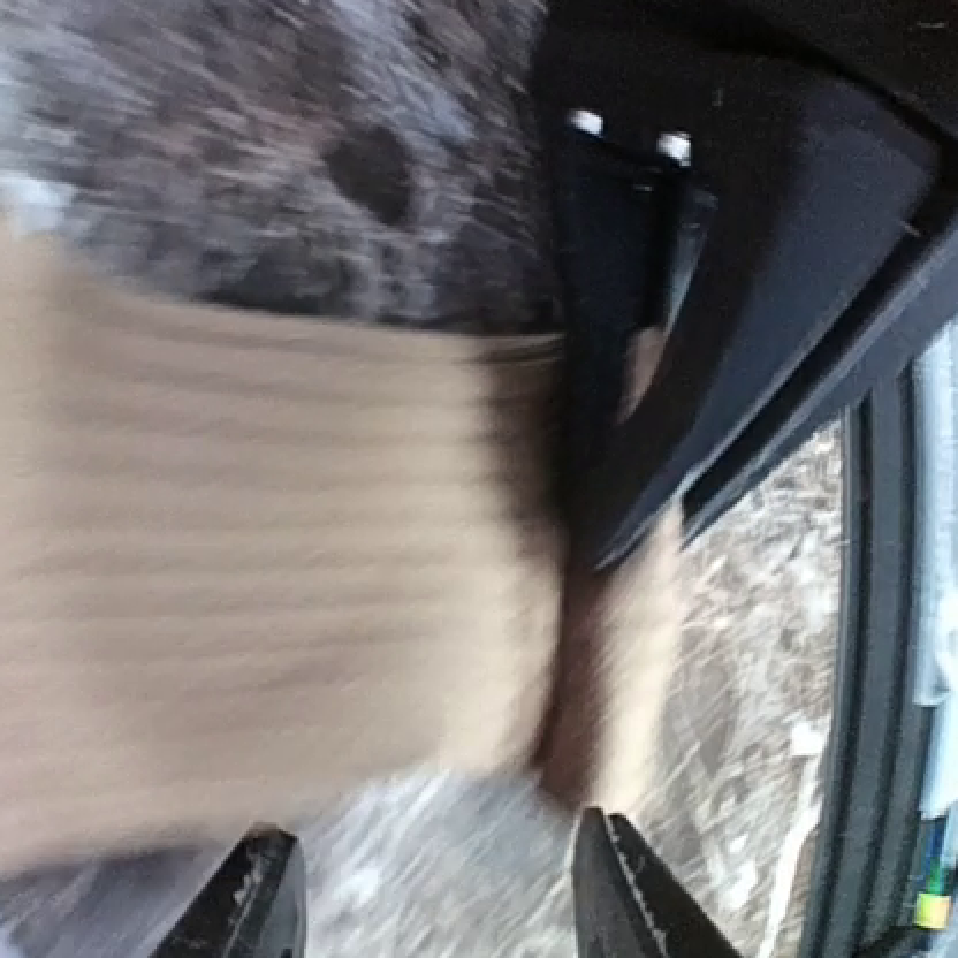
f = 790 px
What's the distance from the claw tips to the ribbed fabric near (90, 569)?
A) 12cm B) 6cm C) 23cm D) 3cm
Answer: B
